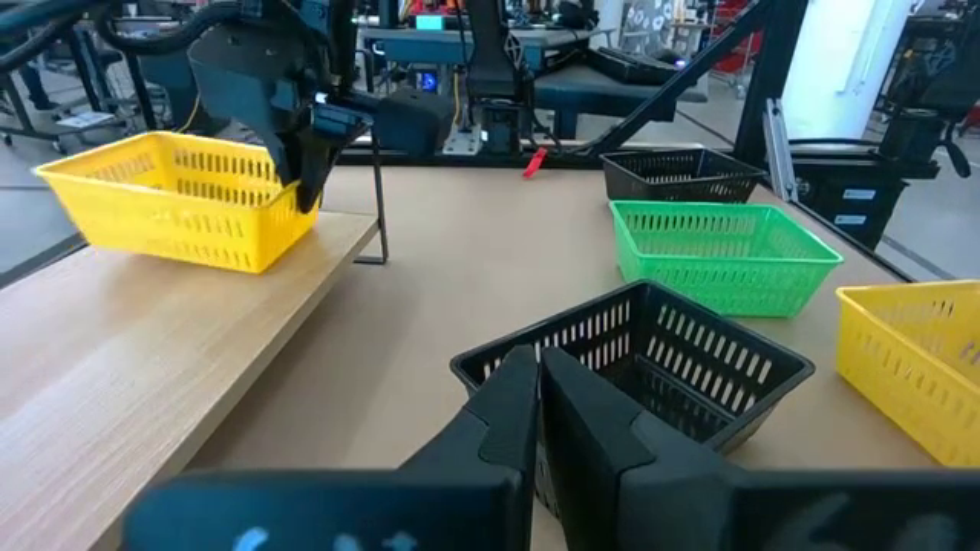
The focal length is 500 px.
What's the spacing between the jaw tips and the black basket at [659, 352] (inches)?
10.3 inches
